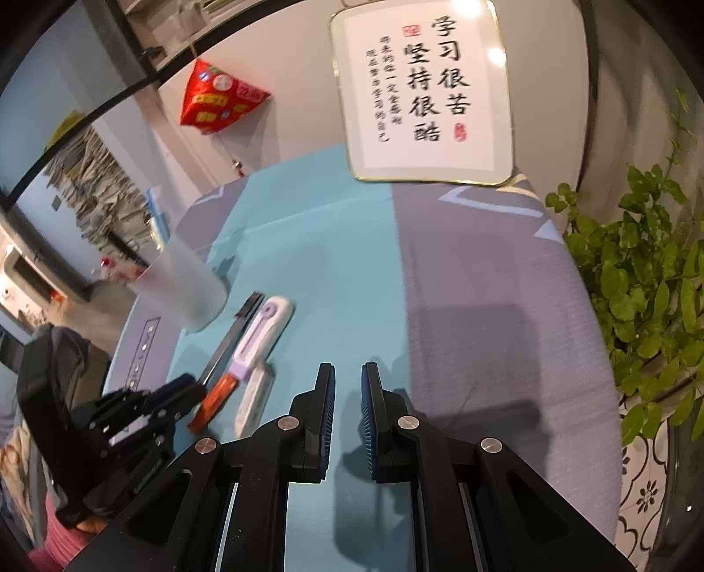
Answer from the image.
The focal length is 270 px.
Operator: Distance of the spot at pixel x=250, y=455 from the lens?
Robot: approximately 2.4 in
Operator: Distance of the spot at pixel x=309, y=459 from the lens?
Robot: approximately 2.7 in
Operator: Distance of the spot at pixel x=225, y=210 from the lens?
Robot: approximately 15.8 in
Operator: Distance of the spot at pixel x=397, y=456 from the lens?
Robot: approximately 2.7 in
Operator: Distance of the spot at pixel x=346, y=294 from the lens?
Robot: approximately 8.9 in
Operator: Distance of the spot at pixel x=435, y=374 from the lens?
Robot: approximately 6.5 in
